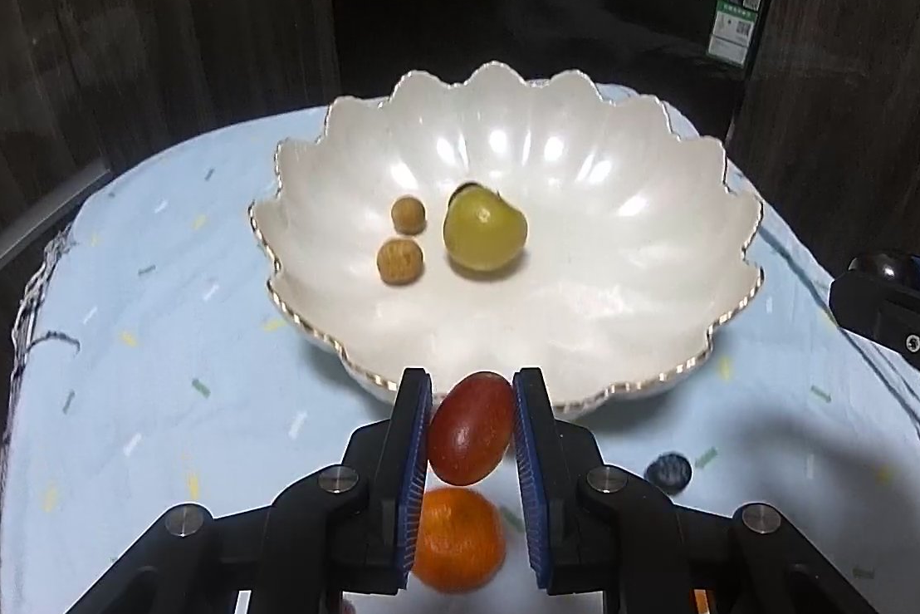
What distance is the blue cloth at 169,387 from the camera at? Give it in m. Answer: About 0.244 m.
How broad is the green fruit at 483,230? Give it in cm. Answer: Approximately 4.6 cm.
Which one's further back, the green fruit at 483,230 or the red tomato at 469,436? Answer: It would be the green fruit.
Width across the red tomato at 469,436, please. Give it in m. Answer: Roughly 0.018 m.
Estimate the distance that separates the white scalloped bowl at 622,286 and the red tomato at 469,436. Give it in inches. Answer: Around 8.4 in, point to point.
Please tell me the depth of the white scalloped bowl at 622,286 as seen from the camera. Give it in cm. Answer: Close to 29.6 cm.
